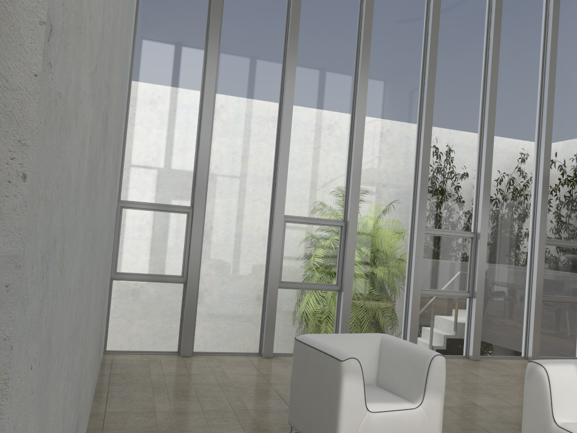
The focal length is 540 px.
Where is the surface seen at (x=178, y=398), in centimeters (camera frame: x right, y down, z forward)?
(-89, 149, 441)

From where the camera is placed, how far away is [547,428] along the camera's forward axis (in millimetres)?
3381

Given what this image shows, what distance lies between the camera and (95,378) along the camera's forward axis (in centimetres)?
433

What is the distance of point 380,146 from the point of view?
6645mm

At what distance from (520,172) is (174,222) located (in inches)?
181

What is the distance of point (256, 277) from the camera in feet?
20.3

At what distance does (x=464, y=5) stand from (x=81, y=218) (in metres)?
6.58

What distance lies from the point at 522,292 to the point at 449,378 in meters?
2.12

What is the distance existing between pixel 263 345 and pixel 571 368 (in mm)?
3409

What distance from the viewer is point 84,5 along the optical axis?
1.36m

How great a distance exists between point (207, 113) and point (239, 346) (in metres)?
2.64

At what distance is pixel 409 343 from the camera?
3.79m

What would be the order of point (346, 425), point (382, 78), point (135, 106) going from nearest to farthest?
1. point (346, 425)
2. point (135, 106)
3. point (382, 78)

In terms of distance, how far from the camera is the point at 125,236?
5797 millimetres

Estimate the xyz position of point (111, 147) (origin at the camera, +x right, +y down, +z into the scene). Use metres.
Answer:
(-1.12, -0.44, 3.40)

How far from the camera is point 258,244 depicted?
6205 mm

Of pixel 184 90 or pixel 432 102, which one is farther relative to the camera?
pixel 432 102

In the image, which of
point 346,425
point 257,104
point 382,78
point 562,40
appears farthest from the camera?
point 562,40

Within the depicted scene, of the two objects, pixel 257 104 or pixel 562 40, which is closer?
pixel 257 104

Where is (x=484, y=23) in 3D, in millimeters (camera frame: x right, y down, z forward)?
(2602, -2550, 7088)

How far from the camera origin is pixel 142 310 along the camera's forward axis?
5840 mm

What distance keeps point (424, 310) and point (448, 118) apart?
2.48m
